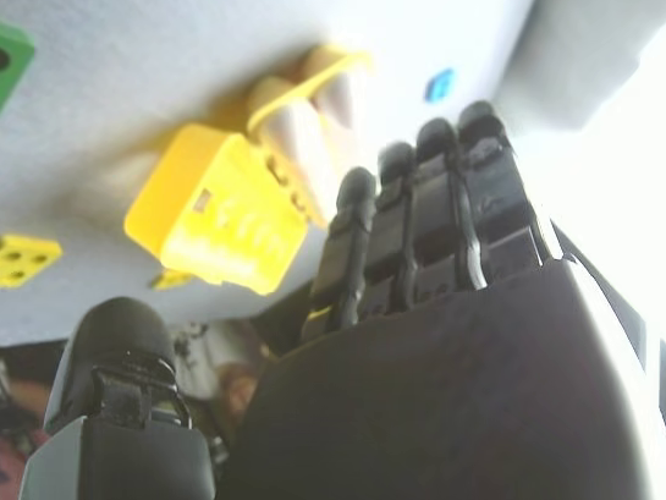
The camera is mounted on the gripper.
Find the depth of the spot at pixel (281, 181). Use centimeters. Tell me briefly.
Approximately 35.3 cm.
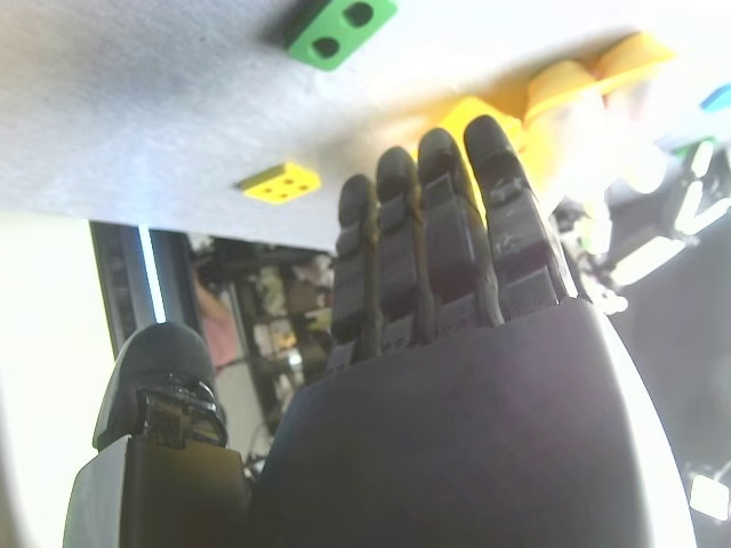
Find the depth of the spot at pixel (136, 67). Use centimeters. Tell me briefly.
Approximately 15.4 cm.
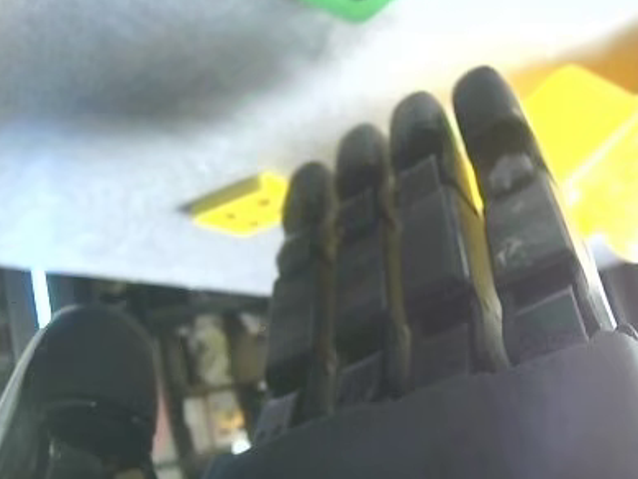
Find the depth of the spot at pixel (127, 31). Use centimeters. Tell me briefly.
Approximately 15.5 cm.
